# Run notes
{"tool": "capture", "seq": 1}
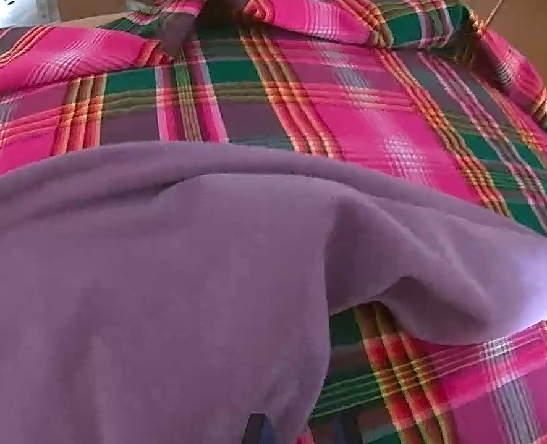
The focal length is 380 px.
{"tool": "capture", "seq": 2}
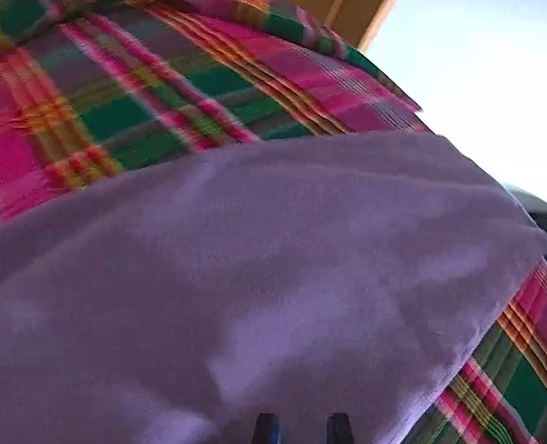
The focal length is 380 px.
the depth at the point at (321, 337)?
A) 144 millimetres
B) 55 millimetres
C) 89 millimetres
A

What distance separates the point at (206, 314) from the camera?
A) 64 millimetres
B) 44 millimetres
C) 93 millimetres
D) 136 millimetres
D

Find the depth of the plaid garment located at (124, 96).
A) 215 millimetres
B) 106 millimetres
A

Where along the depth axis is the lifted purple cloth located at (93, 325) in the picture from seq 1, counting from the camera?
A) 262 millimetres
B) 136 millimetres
B

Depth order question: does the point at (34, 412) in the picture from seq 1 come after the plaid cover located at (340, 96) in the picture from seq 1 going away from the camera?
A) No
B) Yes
A

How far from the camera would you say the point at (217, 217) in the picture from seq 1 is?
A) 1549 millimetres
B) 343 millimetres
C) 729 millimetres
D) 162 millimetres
D

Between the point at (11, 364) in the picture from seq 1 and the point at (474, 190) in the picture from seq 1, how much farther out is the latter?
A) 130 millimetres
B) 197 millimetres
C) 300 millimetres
A

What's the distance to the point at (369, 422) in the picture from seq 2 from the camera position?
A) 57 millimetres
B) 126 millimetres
B

